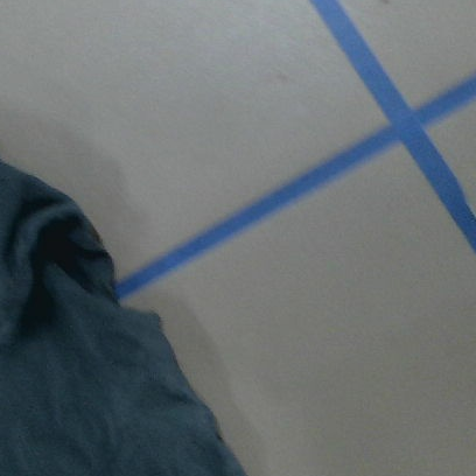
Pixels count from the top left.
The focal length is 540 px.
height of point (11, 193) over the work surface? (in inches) 1.2 in
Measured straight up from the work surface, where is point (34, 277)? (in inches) 0.8 in
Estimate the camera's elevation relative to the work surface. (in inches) 10.2 in
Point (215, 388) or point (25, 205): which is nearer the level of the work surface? point (215, 388)
